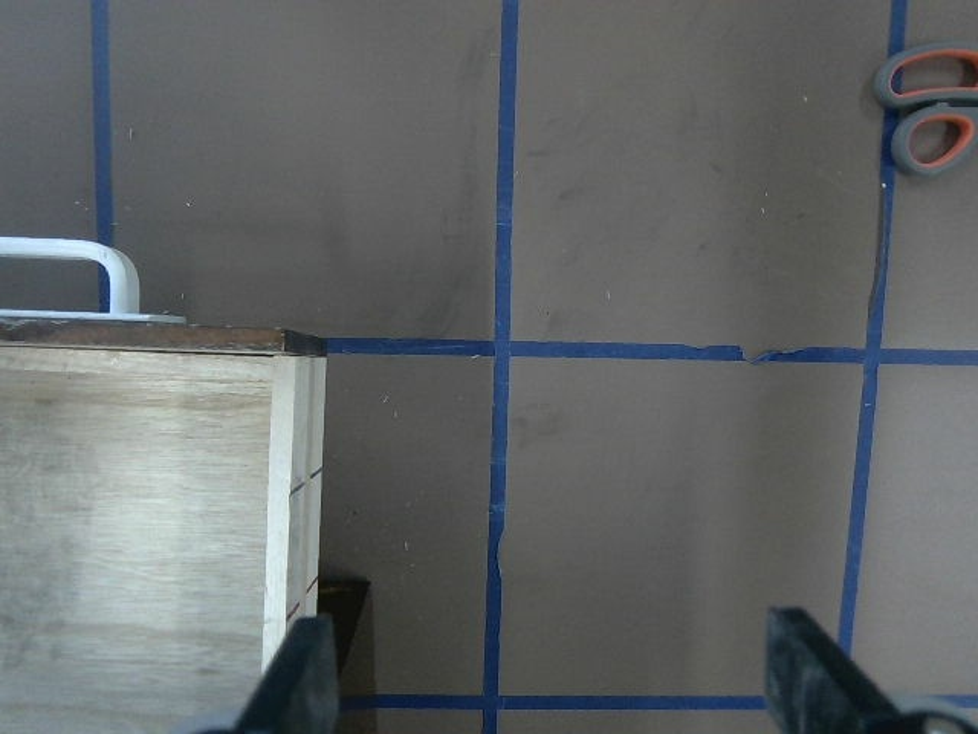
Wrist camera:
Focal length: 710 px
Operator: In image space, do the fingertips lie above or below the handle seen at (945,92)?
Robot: below
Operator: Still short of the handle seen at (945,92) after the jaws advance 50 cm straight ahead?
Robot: no
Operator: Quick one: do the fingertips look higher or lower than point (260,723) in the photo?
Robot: higher
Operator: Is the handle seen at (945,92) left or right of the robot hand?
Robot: right
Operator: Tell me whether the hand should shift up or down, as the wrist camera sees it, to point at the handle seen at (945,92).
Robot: up
